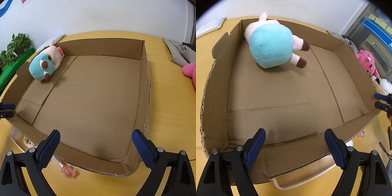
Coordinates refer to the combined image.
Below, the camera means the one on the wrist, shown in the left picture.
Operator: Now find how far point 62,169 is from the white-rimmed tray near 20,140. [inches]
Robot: 6.3 inches.
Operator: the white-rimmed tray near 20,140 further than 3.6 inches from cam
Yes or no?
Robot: Yes.
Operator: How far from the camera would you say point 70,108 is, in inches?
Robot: 8.0 inches.
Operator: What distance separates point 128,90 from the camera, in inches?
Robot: 8.3 inches.
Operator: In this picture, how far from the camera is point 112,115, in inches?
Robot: 7.2 inches.
